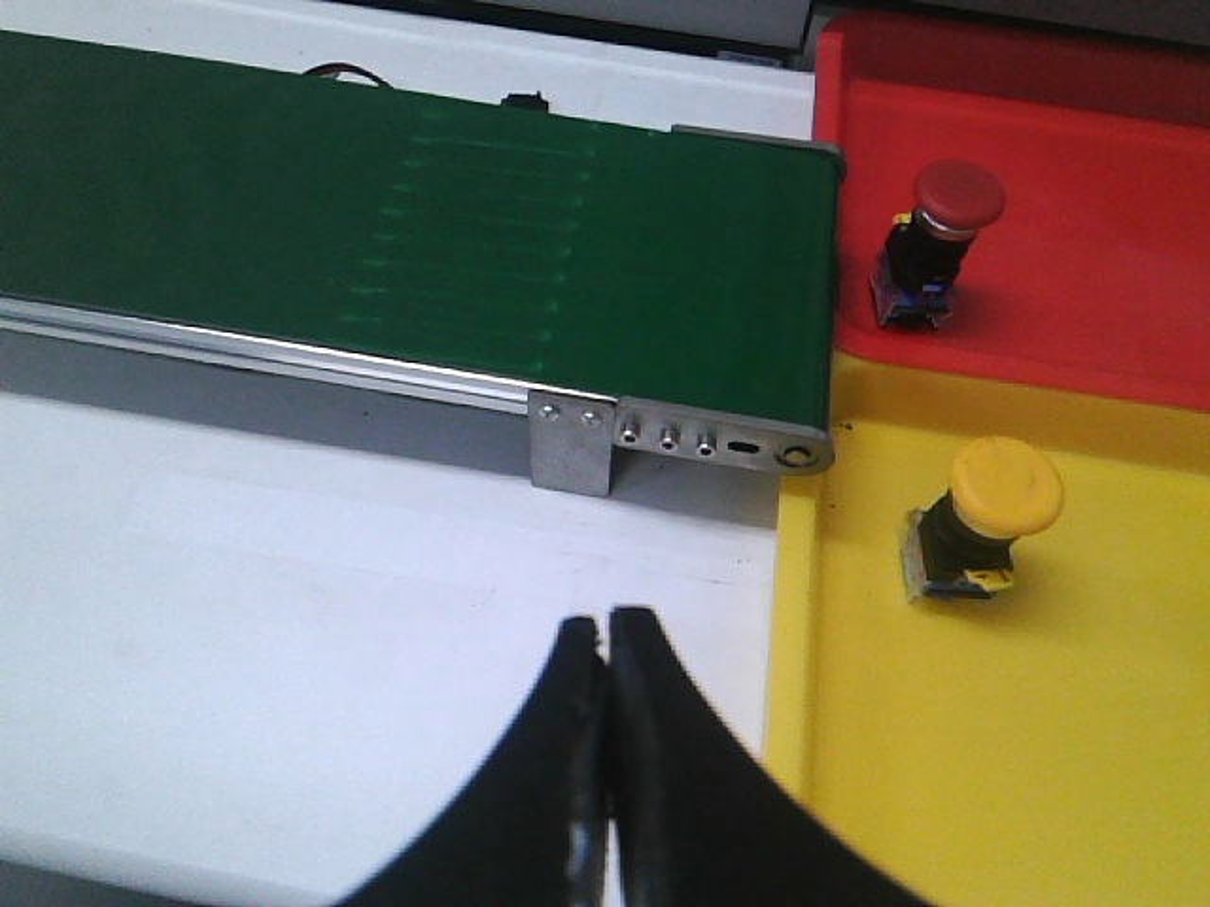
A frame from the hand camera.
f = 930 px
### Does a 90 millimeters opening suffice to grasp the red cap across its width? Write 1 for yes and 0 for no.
1

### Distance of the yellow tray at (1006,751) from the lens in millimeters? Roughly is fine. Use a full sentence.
Looking through the camera, the yellow tray at (1006,751) is about 343 millimeters away.

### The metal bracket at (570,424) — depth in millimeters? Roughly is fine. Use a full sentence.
From where the picture was taken, the metal bracket at (570,424) is about 353 millimeters away.

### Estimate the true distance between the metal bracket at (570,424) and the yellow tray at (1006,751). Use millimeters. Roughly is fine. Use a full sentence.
The segment joining the metal bracket at (570,424) and the yellow tray at (1006,751) has a length of 200 millimeters.

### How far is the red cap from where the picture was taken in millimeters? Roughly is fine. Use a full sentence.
The distance between the lens and the red cap is 391 millimeters.

